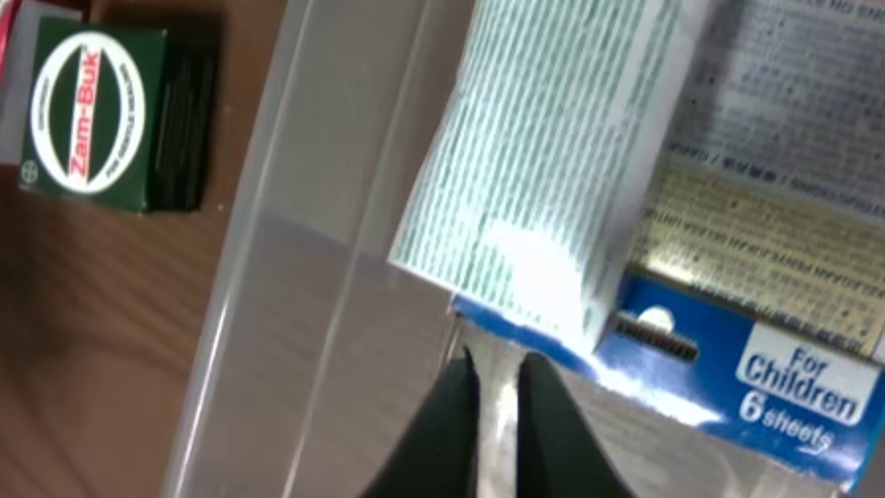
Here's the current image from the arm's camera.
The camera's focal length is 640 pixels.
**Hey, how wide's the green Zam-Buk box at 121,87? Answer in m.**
0.065 m

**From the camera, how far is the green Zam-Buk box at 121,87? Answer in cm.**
21.4 cm

